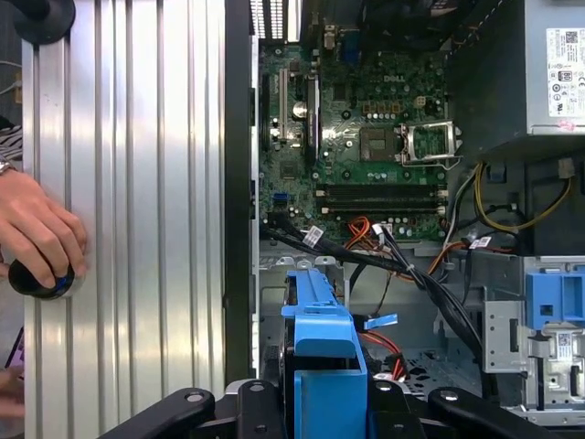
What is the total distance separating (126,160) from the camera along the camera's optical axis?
46.2 cm

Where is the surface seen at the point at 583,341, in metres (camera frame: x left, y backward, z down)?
(-0.249, -0.305, 0.100)

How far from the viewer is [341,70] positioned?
0.45m

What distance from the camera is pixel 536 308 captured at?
0.29m

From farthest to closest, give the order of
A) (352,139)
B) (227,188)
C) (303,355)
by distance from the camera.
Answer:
1. (352,139)
2. (227,188)
3. (303,355)

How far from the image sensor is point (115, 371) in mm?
458

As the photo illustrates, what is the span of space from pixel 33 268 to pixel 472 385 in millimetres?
479

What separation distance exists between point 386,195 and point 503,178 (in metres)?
0.16

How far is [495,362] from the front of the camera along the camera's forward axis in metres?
0.30

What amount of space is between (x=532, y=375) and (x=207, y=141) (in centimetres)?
42.5

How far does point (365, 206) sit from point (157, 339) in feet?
1.02

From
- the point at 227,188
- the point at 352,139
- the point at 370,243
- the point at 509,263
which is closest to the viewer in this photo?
the point at 227,188

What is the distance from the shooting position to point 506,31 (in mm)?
341

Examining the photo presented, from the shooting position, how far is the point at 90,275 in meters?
0.46

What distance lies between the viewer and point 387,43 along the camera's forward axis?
411mm

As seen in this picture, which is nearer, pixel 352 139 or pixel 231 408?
pixel 231 408

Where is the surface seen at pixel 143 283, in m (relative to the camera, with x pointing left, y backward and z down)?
(0.187, -0.461, 0.077)

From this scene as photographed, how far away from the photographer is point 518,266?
0.31 m

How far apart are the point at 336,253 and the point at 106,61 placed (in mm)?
383

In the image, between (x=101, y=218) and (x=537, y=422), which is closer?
(x=537, y=422)

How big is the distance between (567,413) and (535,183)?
26.6 cm

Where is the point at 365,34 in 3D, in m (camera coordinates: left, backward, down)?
(-0.083, -0.402, -0.211)

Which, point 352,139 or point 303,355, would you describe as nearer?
point 303,355
